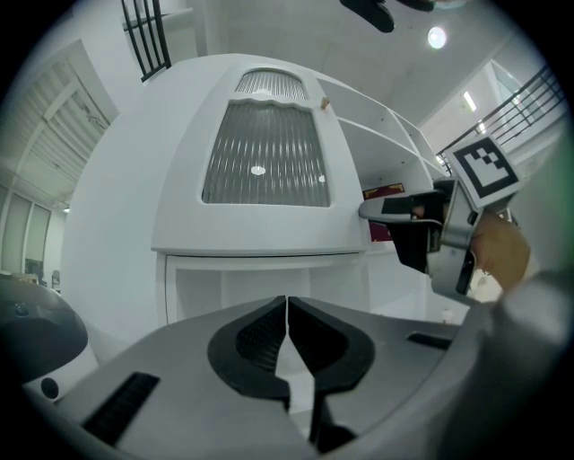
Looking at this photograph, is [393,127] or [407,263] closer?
[407,263]

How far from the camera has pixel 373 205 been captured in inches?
6.17

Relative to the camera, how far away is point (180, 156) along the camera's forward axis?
157 millimetres

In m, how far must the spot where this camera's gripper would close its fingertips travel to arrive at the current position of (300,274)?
0.307

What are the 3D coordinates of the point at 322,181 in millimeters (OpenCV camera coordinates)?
(55, -75, 199)

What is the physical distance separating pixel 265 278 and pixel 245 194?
0.282 metres

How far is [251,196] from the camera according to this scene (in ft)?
0.568

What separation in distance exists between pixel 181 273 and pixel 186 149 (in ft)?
0.597

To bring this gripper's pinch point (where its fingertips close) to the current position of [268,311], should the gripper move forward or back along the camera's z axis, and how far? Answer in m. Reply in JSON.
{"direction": "back", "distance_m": 0.029}

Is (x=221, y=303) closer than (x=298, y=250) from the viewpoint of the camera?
No

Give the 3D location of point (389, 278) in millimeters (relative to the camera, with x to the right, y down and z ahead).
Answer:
(442, 214, 481)

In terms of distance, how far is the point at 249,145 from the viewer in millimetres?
195

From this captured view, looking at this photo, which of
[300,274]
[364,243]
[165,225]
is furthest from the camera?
[300,274]

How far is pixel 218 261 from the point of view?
14.7 cm

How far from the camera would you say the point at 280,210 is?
164 mm

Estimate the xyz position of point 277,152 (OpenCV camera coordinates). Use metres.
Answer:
(-0.015, -0.124, 0.200)

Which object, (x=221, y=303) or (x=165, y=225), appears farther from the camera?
(x=221, y=303)

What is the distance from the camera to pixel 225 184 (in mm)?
170

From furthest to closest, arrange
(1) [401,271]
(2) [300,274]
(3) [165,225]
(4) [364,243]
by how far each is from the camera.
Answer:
(1) [401,271], (2) [300,274], (4) [364,243], (3) [165,225]

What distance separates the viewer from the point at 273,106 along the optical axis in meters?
0.236

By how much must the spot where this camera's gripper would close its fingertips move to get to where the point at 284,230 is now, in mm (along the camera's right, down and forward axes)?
(-10, -52, 49)

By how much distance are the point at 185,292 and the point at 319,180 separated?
256 millimetres

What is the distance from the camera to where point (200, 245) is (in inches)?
5.34

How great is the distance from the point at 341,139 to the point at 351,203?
0.144m

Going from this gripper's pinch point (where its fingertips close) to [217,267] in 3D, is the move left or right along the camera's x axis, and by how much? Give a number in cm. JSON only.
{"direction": "left", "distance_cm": 9.0}

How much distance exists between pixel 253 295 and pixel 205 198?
30.4cm

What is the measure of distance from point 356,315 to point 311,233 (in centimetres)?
10.8
